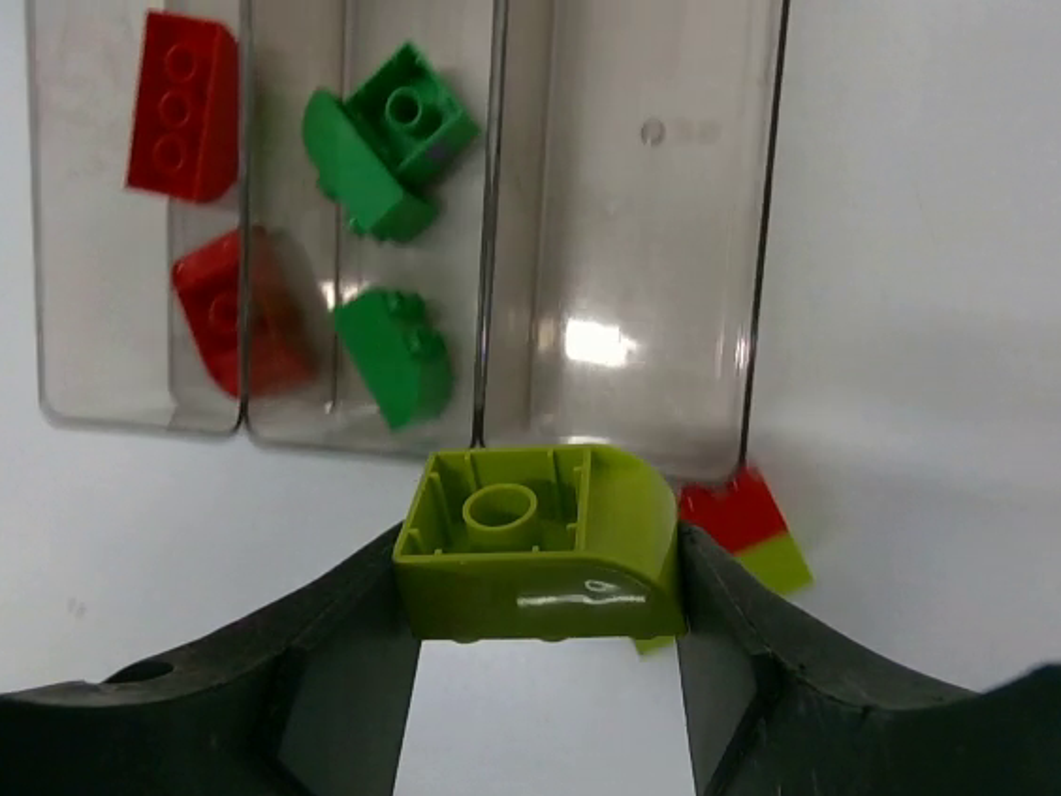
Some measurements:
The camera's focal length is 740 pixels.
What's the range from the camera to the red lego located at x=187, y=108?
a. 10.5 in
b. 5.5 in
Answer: a
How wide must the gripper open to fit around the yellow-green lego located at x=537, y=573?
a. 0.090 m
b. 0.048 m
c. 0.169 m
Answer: b
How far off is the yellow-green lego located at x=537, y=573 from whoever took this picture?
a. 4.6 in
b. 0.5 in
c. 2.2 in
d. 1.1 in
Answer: a
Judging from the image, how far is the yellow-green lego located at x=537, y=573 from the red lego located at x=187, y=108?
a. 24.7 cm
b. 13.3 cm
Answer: a
